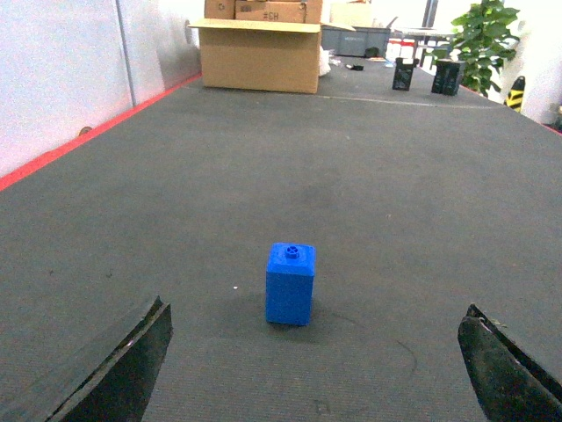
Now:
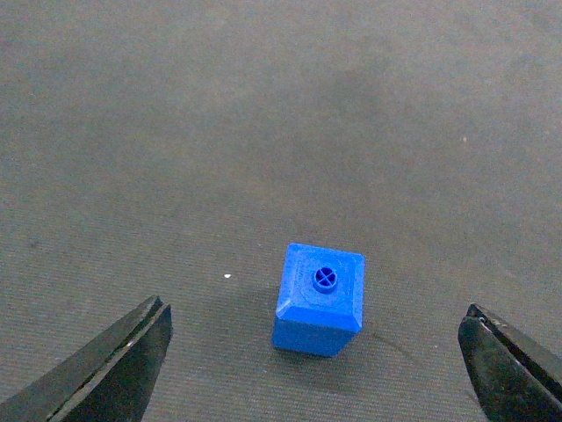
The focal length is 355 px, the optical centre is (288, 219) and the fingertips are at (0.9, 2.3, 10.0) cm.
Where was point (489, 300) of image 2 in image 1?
[410, 295]
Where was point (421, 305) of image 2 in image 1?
[363, 298]
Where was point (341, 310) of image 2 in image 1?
[302, 265]
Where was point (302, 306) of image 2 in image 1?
[280, 264]
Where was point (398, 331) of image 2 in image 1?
[349, 312]
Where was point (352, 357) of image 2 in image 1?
[319, 326]
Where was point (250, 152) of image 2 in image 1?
[248, 227]
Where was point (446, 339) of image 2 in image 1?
[382, 315]
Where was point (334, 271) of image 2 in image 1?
[297, 248]
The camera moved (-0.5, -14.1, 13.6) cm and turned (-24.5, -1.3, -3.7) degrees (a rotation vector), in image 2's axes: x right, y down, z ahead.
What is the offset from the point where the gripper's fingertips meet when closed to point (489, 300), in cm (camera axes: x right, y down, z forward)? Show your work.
In image 1: (410, 295)
Lens distortion: small
With the camera's turn undone = (410, 295) rotated by (24.5, 1.3, 3.7) degrees = (419, 149)
Disparity in y = 149 − 300 = -151 px
Pixels from centre = 149 − 219 = -70 px
Depth = (focal length × move down − pixels from centre × move ahead) ÷ disparity = (355 × (-14.1) − (-70) × 13.6) ÷ (-151) = (-5005.5 − (-952)) ÷ (-151) = -4053.5 ÷ (-151) = 26.8 cm
Right of the camera ≈ 15.3 cm
Down from the camera ≈ 6.2 cm
From the fingertips = (right, down, depth) − fingertips = (15.3, 6.2, 26.8) − (0.9, 2.3, 10.0) = (14.4, 3.9, 16.8) cm
Is that point where the fingertips would close? no
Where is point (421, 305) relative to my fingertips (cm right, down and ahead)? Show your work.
In image 1: (363, 298)
Lens distortion: small
With the camera's turn undone = (363, 298) rotated by (24.5, 1.3, 3.7) degrees = (371, 149)
Disparity in y = 149 − 305 = -156 px
Pixels from centre = 149 − 219 = -70 px
Depth = (focal length × move down − pixels from centre × move ahead) ÷ disparity = (355 × (-14.1) − (-70) × 13.6) ÷ (-156) = (-5005.5 − (-952)) ÷ (-156) = -4053.5 ÷ (-156) = 26.0 cm
Right of the camera = (x − centre x) × depth ÷ focal length = (421 − 288) × 26.0 ÷ 355 = 9.7 cm
Down from the camera = (y − centre y) × depth ÷ focal length = (305 − 219) × 26.0 ÷ 355 = 6.3 cm
From the fingertips = (right, down, depth) − fingertips = (9.7, 6.3, 26.0) − (0.9, 2.3, 10.0) = (8.8, 4.0, 16.0) cm
Is that point where the fingertips would close? no
